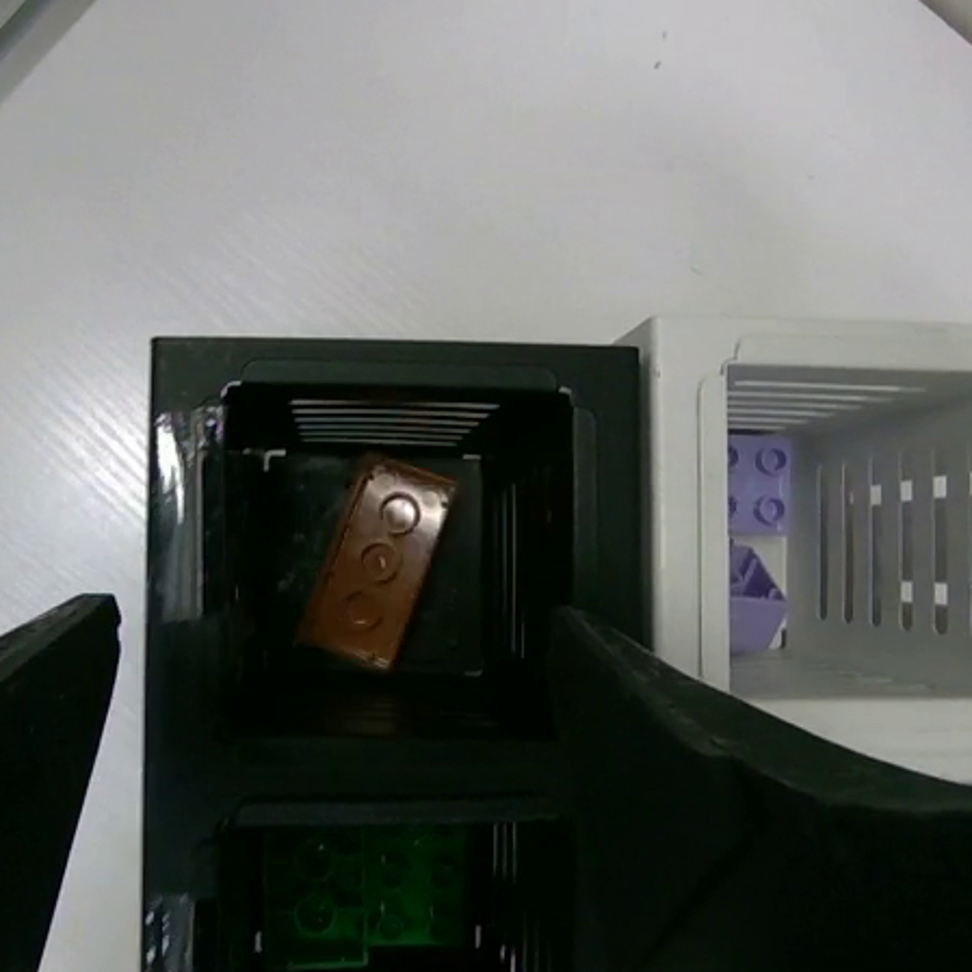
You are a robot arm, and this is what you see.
* **the white bin at (912, 659) left-right relation to gripper:** right
* **distance from camera to the pale purple lego at (758, 460):** 11 inches
* **the pale purple lego at (758, 460) side relative to gripper (left/right):** right
